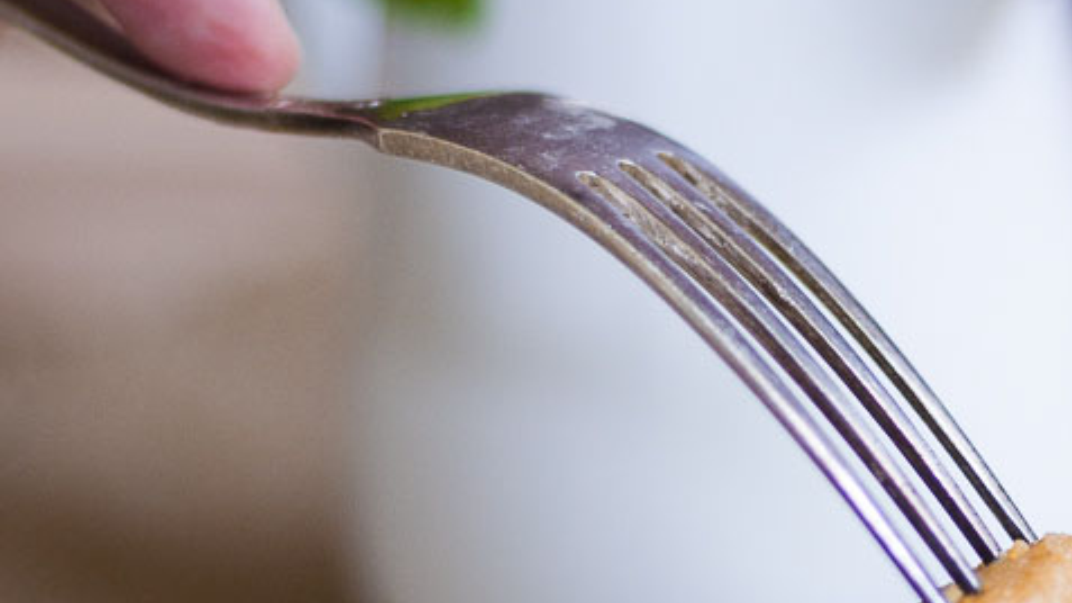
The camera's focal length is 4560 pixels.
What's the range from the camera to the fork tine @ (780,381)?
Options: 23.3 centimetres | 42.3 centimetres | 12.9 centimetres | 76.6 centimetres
42.3 centimetres
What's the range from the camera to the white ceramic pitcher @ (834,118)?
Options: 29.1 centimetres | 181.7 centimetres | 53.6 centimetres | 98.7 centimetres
53.6 centimetres
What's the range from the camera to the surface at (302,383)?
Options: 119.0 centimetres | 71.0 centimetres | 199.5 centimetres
71.0 centimetres
